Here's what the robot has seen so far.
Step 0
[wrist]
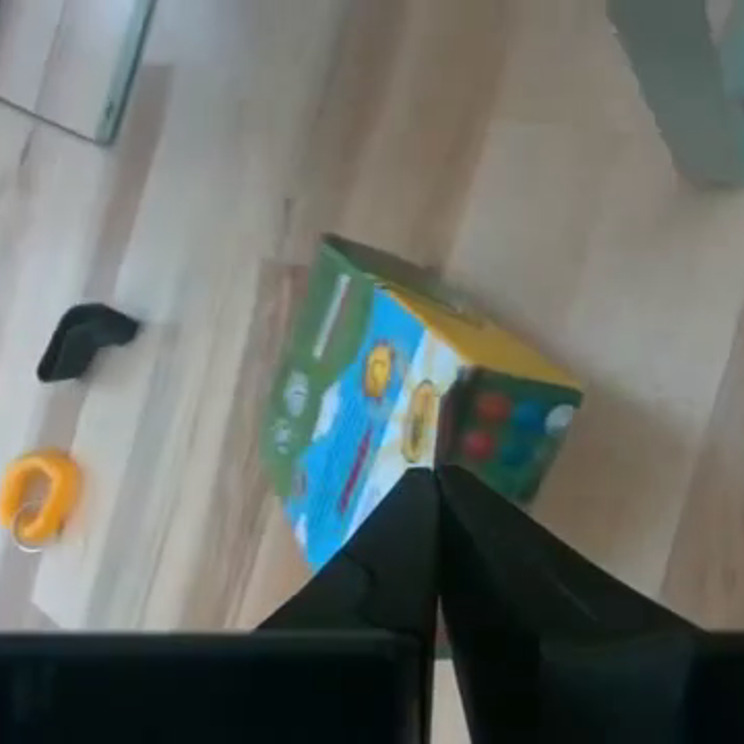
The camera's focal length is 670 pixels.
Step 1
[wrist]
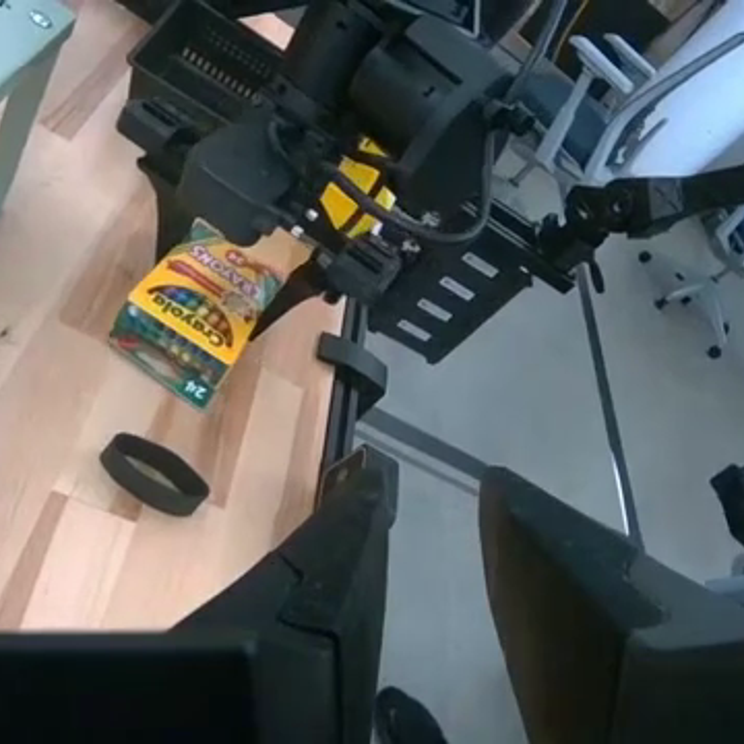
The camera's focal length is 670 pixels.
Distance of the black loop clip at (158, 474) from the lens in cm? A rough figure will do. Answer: 36
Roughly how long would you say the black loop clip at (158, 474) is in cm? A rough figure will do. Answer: 6
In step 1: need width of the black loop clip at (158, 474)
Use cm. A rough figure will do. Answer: 3
